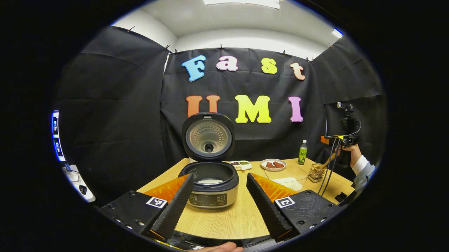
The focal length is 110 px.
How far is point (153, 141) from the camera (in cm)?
84.5
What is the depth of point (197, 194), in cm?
27.7
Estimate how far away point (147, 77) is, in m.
0.727
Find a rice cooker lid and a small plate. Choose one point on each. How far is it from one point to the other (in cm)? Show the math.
Rice cooker lid: at (208, 127), depth: about 44.0 cm
Small plate: at (270, 160), depth: about 80.7 cm
Gap in the image plane: about 53.3 cm
Depth gap = 80.7 - 44.0 = 36.7 cm
Straight-line distance = sqrt(gap in the image plane^2 + depth gap^2) = sqrt(53.3^2 + 36.7^2) = 64.7 cm
